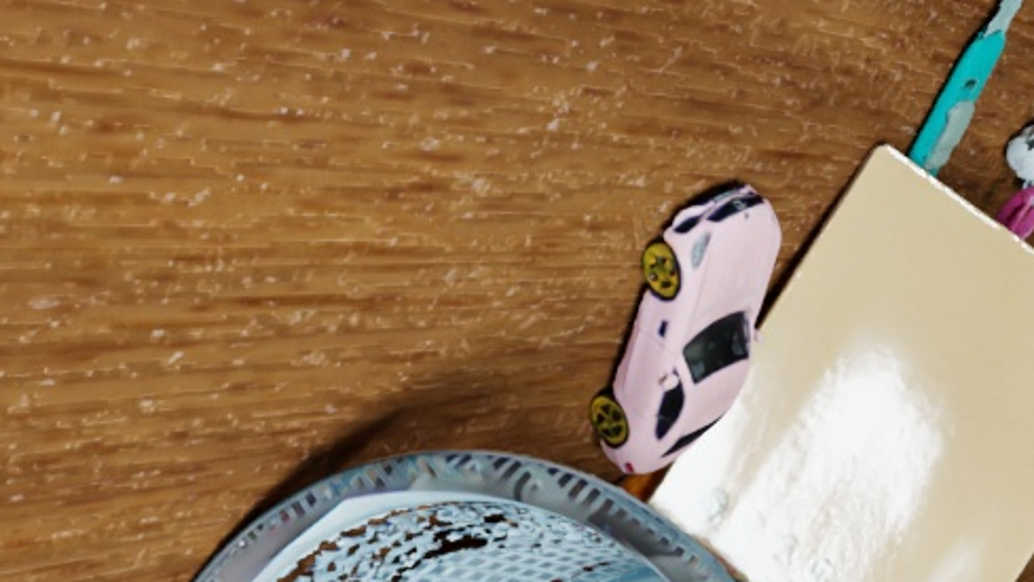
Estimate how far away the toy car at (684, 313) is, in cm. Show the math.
Opposite edges: (741, 183), (639, 477)
Real size ≈ 11.2 cm
Size in the image = √((741 - 639)² + (477 - 183)²) = 311 px
Focal length ≈ 1940 px
Depth = focal length × real size / size in the image = 1940 × 11.2 / 311 = 69.9 cm
